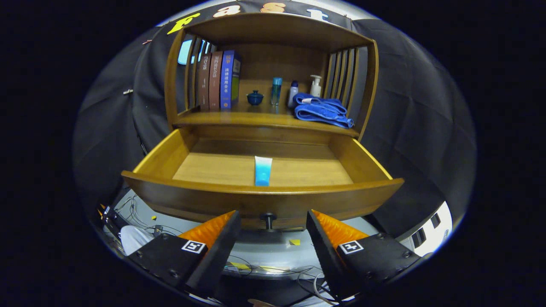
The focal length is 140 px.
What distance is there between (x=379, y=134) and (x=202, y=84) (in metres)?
1.037

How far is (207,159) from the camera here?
0.388 m

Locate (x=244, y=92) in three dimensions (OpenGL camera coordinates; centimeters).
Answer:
(-15.7, 38.8, -62.0)

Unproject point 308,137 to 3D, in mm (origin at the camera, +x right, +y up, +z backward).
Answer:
(120, 94, -503)

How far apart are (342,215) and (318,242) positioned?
6.77 inches

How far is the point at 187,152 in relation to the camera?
39.1cm

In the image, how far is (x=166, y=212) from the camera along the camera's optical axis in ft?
0.665

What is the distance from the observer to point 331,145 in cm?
50.1

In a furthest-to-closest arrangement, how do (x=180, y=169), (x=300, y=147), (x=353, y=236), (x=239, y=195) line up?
(x=300, y=147)
(x=180, y=169)
(x=239, y=195)
(x=353, y=236)

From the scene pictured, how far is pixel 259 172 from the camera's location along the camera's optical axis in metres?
0.349

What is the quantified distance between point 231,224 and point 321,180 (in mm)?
288

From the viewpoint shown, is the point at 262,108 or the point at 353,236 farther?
the point at 262,108

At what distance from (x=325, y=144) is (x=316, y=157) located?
121mm

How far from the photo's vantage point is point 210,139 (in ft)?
1.626

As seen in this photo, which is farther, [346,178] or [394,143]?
[394,143]

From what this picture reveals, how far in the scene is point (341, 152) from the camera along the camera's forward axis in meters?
0.430

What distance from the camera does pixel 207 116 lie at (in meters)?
0.378

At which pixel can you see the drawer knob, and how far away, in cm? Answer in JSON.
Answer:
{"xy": [269, 220], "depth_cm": 18.8}
